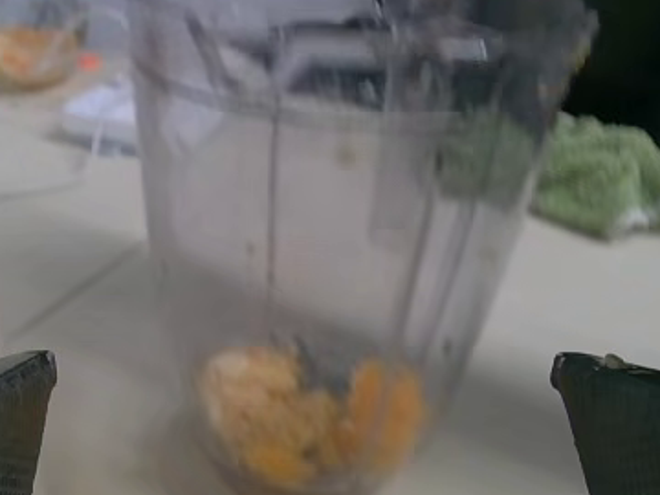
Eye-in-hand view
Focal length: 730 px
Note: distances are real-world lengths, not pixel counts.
I want to know how far pixel (x=167, y=451) is from pixel (x=356, y=464). 86mm.
How much more distant than pixel (x=308, y=209) is pixel (x=167, y=451)? 104mm.
In this picture, how far from the camera is pixel (x=356, y=464)? 245mm.
